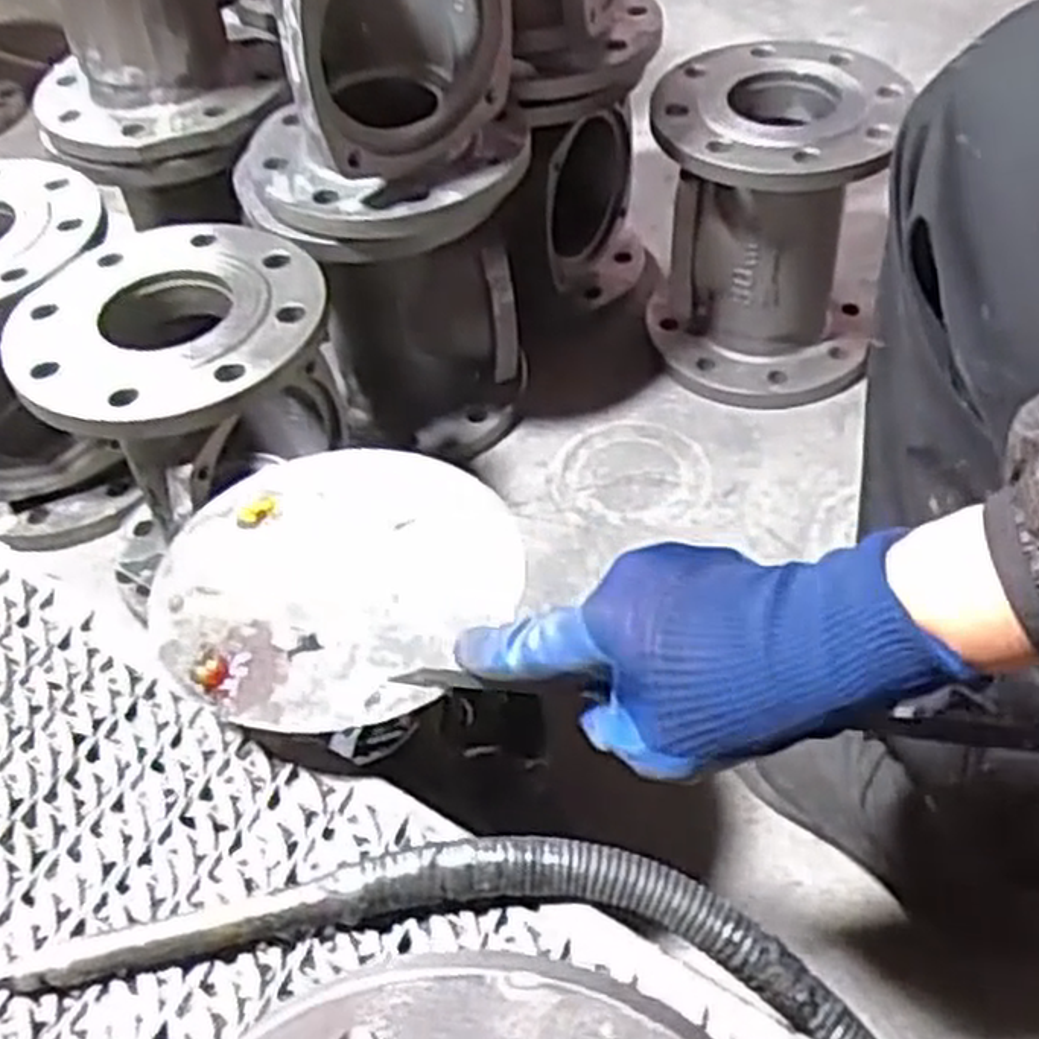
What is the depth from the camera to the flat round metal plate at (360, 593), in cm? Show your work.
Opposite edges: (151, 591), (526, 591)
True span across the view ≈ 17.2 cm
Span in pixels = 526 - 151 = 375 px
Focal length ≈ 1120 px
Distance = focal length · true span / span in pixels = 1120 · 17.2 / 375 = 51.4 cm
